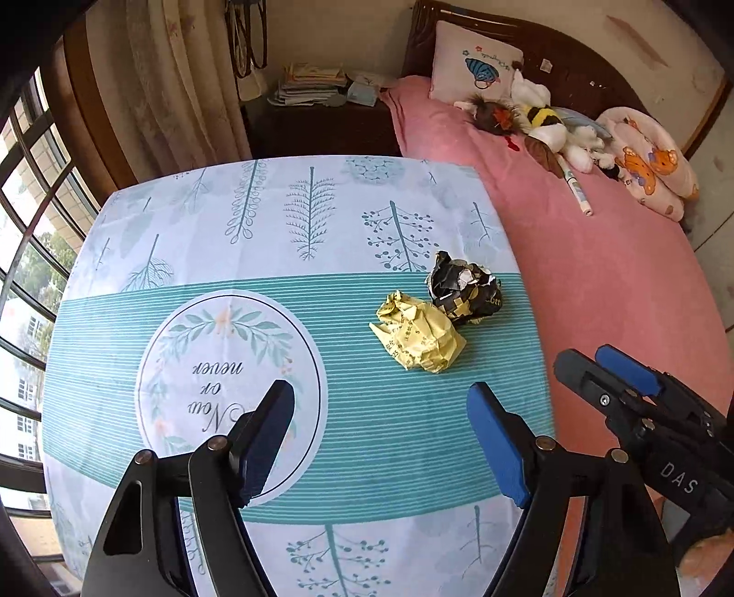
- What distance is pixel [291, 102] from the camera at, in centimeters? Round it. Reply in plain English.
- The estimated depth of pixel [291, 102] from the camera is 77 centimeters.
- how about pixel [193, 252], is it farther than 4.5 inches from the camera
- yep
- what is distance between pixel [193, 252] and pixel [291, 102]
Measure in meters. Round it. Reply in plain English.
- Measured point to point, pixel [193, 252] and pixel [291, 102] are 0.84 meters apart.
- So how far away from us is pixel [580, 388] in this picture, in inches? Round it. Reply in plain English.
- The distance from the camera to pixel [580, 388] is 4 inches.
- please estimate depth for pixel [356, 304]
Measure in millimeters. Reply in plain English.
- The range from the camera to pixel [356, 304] is 266 millimeters.
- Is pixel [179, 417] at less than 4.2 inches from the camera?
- nope
